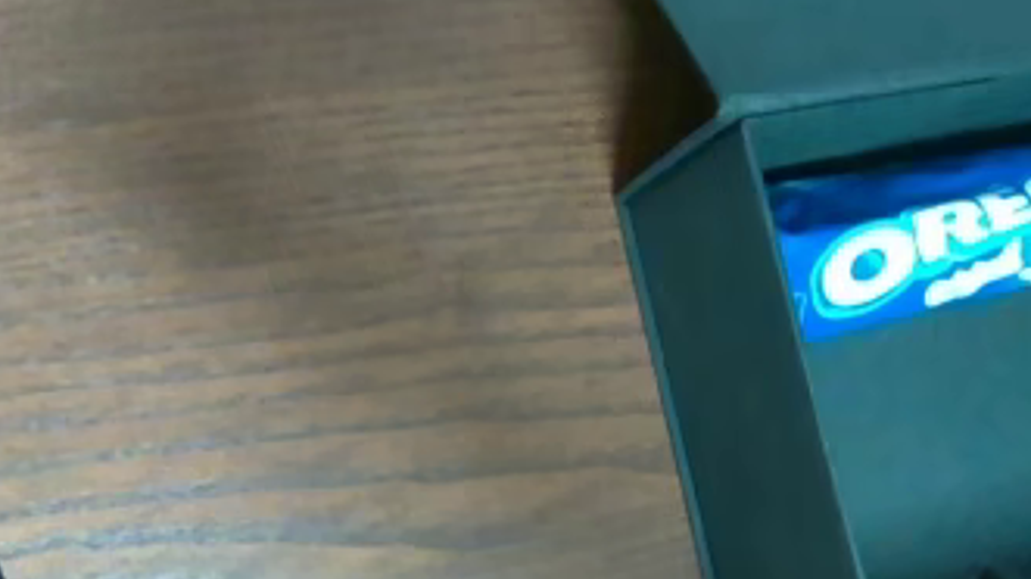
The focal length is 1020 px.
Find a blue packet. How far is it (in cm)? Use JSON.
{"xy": [917, 238], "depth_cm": 28.7}
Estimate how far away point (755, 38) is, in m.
0.261
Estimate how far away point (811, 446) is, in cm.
23.8
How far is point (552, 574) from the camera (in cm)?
29.7
